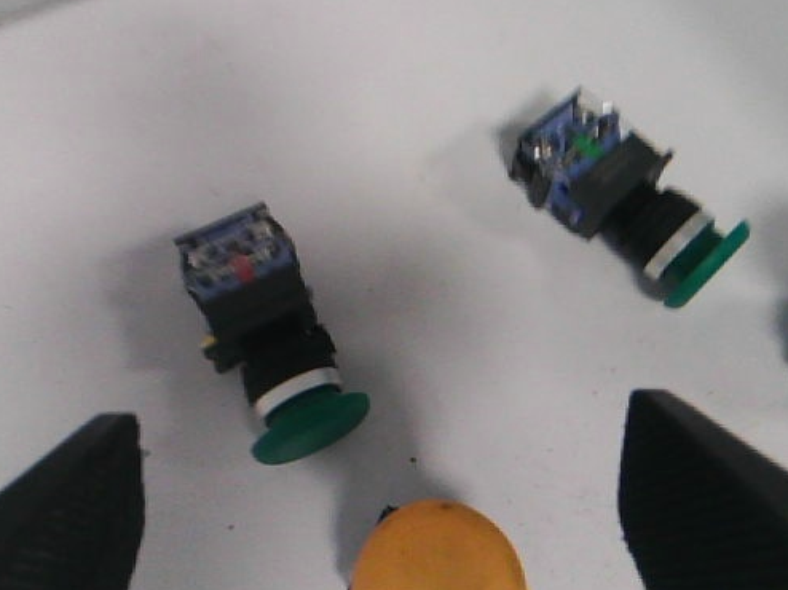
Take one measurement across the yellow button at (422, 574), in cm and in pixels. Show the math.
Real size: about 3.8 cm
Opposite edges: (354, 574), (522, 574)
Apparent size = 522 - 354 = 168 px
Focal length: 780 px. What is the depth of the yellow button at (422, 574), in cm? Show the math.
Distance from the camera = focal length * real size / apparent size = 780 * 3.8 / 168 = 17.6 cm
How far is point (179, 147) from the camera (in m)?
0.29
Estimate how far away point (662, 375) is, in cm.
27.2
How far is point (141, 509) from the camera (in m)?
0.10
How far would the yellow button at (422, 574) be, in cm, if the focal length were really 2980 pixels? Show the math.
Distance from the camera = focal length * real size / apparent size = 2980 * 3.8 / 168 = 67.4 cm
